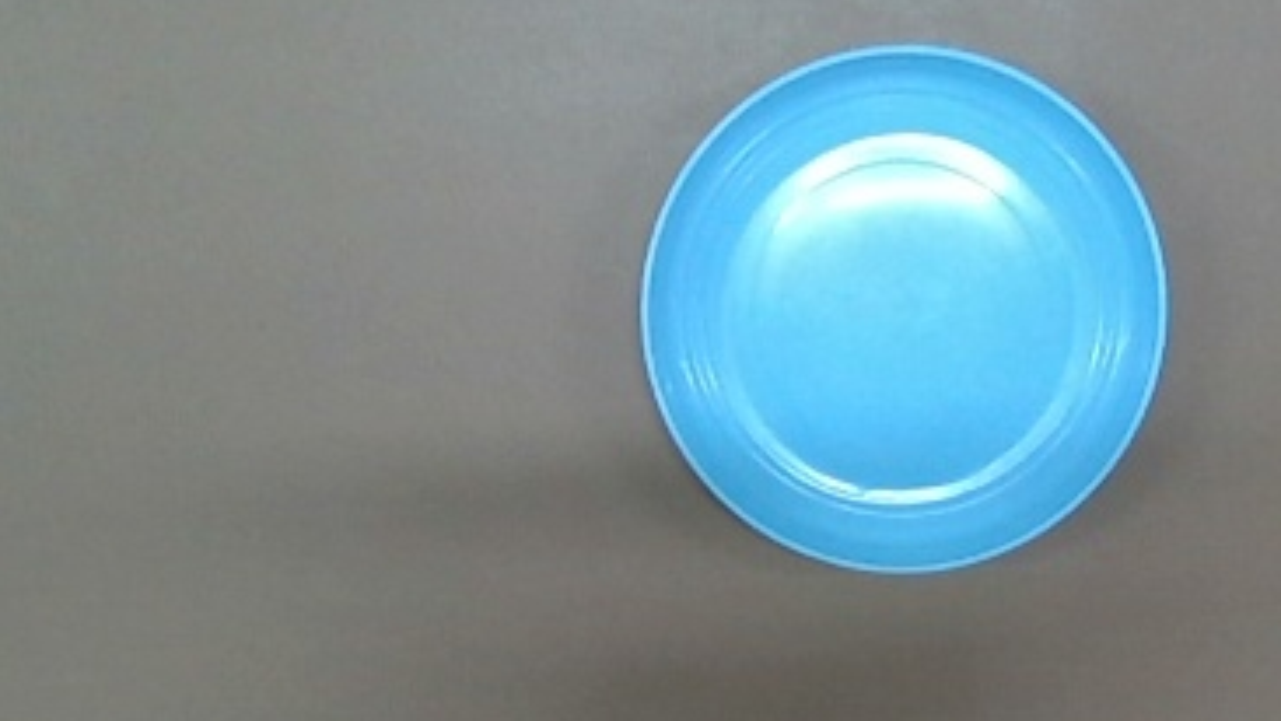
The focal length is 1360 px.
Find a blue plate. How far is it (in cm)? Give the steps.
Location: (908, 309)
Endpoints: (642, 309), (1170, 309)
Size in pixels = 1170 - 642 = 528 px
True size: about 19.8 cm
Distance = focal length * true size / size in pixels = 1360 * 19.8 / 528 = 51.0 cm
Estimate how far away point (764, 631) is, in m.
0.552
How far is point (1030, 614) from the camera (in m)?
0.556
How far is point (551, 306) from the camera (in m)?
0.524
